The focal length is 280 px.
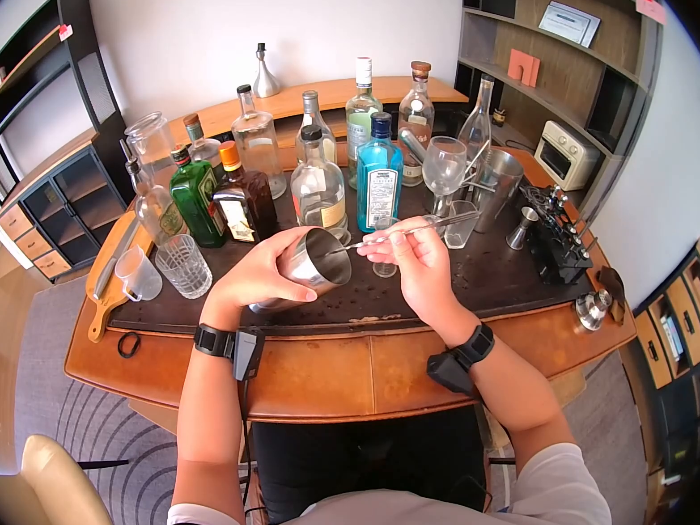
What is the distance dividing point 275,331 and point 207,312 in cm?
13.2

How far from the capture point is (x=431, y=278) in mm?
297

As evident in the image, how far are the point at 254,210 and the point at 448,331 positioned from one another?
14.64 inches

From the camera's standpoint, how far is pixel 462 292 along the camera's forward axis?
468mm

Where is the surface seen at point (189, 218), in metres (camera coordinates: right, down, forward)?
(-0.302, -0.083, 0.452)

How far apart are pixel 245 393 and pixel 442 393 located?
27.8cm

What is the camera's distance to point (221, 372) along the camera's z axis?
30.1 centimetres

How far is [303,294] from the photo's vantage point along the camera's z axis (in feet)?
1.065

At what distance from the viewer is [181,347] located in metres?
0.395

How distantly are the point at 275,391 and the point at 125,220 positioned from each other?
59.7 centimetres

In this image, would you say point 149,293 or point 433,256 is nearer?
point 433,256

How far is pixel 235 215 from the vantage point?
46.5cm

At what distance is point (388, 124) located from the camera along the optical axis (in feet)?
1.282

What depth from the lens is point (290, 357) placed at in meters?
0.391

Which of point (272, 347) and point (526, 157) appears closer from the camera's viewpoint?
point (272, 347)

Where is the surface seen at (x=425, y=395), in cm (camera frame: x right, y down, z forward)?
(11.1, 19.1, 35.4)

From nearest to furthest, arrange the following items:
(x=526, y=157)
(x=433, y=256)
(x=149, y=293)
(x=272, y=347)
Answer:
(x=433, y=256), (x=272, y=347), (x=149, y=293), (x=526, y=157)

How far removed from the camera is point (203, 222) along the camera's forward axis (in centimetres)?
47.0

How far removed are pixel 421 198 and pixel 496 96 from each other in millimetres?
1525

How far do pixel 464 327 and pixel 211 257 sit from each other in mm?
488

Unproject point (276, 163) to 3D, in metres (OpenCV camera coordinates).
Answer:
(-0.160, -0.217, 0.561)

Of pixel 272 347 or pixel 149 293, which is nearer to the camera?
pixel 272 347

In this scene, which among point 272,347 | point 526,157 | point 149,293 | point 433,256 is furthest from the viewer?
point 526,157
